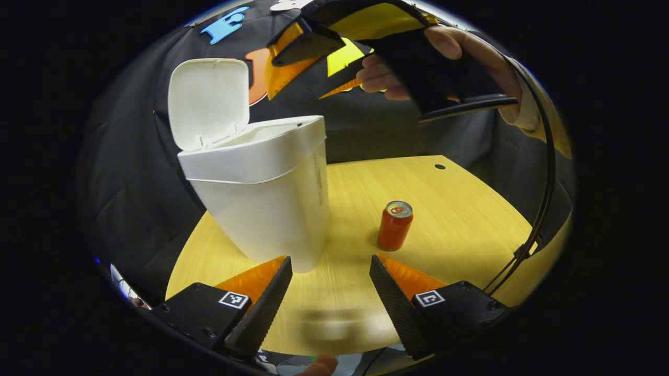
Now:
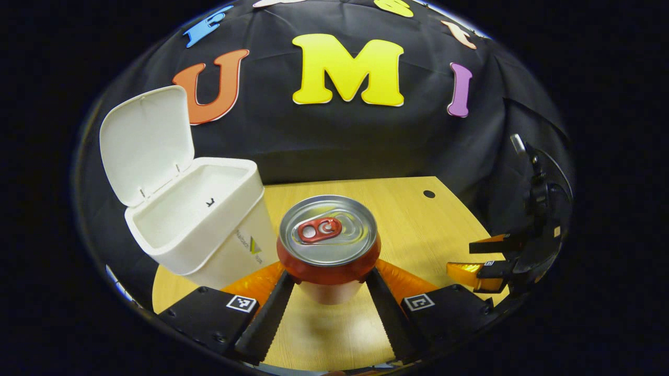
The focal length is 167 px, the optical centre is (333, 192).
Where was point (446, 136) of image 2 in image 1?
[446, 118]
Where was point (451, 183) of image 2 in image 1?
[457, 159]
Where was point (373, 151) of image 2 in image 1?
[389, 131]
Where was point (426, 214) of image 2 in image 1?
[442, 182]
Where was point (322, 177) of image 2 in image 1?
[346, 157]
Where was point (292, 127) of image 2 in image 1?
[321, 111]
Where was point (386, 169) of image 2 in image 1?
[400, 148]
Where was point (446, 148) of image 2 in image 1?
[448, 127]
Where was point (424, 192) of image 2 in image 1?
[435, 165]
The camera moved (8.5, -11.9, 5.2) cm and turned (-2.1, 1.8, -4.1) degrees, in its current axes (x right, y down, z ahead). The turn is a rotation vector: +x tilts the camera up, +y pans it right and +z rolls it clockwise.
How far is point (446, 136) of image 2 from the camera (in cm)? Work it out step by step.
In image 1: (446, 118)
Lens distortion: too large to triangulate
Depth by eye ≈ 50.7 cm
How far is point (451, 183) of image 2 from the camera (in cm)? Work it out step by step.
In image 1: (457, 159)
Lens distortion: too large to triangulate
Depth by eye ≈ 61.3 cm
